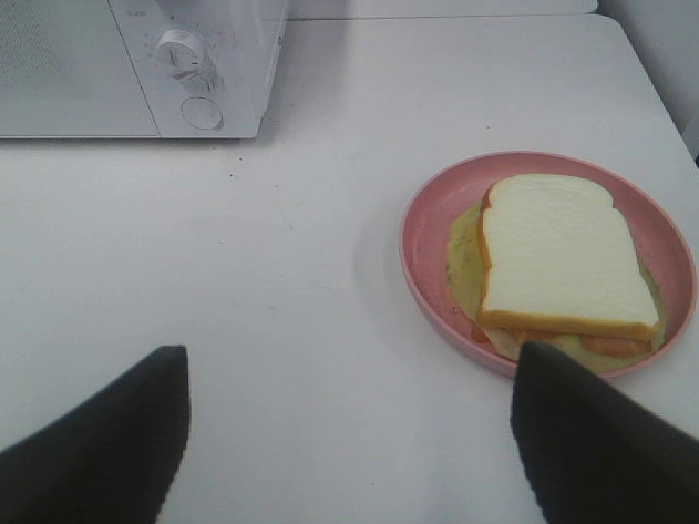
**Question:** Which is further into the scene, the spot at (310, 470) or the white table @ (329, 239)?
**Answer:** the white table @ (329, 239)

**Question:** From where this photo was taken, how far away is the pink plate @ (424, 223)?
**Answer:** about 45.1 cm

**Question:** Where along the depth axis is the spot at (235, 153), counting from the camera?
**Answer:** about 53.5 cm

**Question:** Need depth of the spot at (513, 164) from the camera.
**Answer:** about 47.5 cm

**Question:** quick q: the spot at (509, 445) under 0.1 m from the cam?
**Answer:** no

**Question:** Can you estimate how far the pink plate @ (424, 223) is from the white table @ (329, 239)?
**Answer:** about 8.0 cm

